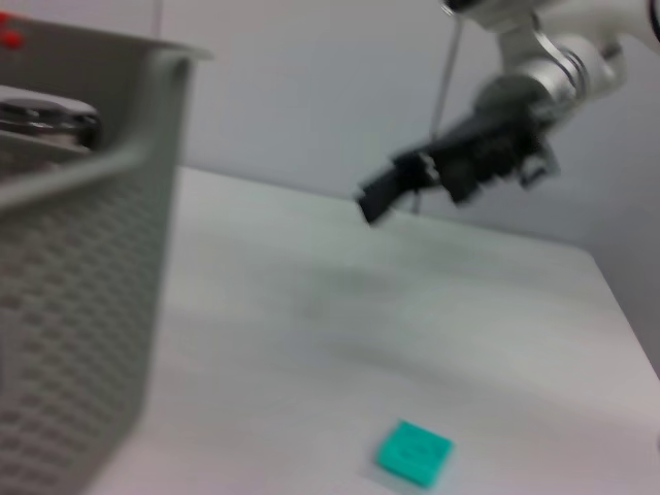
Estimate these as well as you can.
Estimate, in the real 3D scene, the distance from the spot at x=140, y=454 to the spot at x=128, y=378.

They're about 0.049 m apart.

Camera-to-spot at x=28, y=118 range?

The depth is 0.460 m.

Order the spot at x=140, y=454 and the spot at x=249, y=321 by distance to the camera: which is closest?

Going with the spot at x=140, y=454.

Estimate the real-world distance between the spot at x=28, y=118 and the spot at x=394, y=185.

Best guess: 0.273 m.

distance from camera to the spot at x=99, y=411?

It's about 0.261 m away.

